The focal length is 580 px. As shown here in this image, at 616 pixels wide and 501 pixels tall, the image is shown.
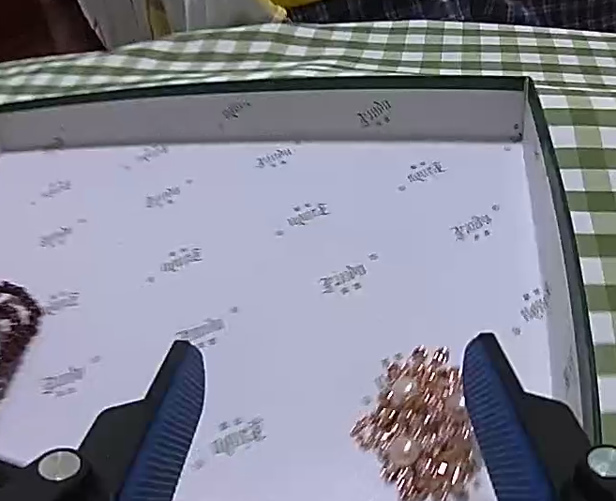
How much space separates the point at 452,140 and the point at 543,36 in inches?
7.83

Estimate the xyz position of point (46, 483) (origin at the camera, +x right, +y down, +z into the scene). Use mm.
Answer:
(-38, 34, 72)

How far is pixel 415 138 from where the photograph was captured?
0.927 ft

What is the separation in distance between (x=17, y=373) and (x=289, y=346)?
0.115m

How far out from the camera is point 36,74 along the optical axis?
42.6 centimetres

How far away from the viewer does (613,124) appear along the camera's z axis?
26.5 cm

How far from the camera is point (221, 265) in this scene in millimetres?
243

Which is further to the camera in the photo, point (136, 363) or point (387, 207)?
point (387, 207)

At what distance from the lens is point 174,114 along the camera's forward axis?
30.4cm

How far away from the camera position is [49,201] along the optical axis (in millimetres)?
296

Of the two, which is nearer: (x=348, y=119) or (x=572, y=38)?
(x=348, y=119)

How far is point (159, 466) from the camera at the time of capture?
90 millimetres

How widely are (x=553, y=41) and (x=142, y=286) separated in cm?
34.8

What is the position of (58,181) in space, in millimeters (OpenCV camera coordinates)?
(-144, -38, 308)

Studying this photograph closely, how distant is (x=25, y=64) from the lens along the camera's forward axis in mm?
533

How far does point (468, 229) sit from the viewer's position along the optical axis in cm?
23.6

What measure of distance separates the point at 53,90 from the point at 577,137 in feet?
1.210

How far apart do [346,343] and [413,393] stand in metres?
0.039

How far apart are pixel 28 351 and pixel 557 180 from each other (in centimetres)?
22.4

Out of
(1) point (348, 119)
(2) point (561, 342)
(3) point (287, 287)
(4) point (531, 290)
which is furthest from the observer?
(1) point (348, 119)

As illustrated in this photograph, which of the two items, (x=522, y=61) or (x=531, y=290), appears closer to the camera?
(x=531, y=290)

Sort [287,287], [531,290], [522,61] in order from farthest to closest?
[522,61]
[287,287]
[531,290]

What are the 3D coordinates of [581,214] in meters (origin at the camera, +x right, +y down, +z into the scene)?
(0.121, -0.015, 0.235)
